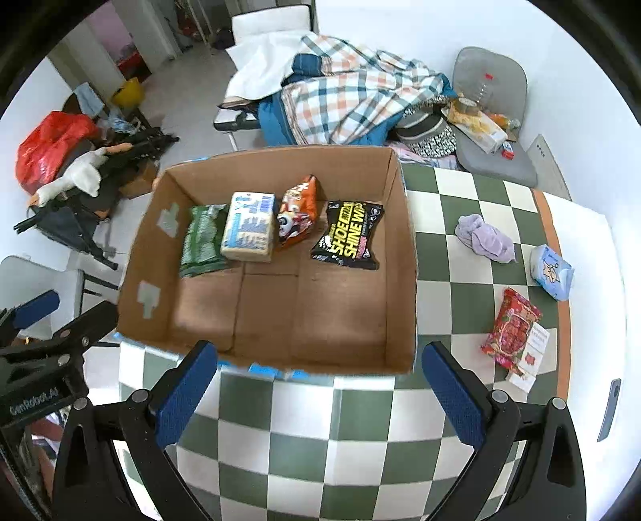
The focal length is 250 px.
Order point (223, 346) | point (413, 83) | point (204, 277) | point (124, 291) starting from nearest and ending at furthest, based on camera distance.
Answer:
point (124, 291), point (223, 346), point (204, 277), point (413, 83)

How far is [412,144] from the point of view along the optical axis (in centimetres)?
83.8

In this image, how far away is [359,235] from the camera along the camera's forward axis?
322 millimetres

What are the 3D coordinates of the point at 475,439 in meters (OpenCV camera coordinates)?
(0.051, 0.054, 0.054)

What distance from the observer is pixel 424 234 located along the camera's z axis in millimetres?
352

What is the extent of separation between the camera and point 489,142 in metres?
0.693

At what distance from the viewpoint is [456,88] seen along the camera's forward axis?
719mm

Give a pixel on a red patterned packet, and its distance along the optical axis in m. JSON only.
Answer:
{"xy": [510, 328], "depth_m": 0.270}

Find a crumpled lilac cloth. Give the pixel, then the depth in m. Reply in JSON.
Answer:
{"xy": [485, 237], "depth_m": 0.300}

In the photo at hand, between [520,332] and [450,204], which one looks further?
[450,204]

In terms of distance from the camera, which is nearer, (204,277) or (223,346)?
(223,346)

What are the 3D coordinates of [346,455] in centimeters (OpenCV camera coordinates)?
(3.9, 25.0, 26.9)

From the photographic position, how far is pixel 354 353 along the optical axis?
300 mm

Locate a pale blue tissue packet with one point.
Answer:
(552,271)

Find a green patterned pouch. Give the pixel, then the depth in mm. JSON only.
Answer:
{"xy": [202, 241], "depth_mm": 330}

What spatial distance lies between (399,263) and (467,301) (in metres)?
0.147

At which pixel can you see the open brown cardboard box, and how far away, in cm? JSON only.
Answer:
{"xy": [281, 313], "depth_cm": 32.8}

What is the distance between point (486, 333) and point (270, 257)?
33.8 cm

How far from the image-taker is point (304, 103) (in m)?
0.759

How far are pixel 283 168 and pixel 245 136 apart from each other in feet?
4.769

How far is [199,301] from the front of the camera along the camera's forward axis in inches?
13.58

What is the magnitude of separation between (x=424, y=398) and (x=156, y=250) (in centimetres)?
43.8
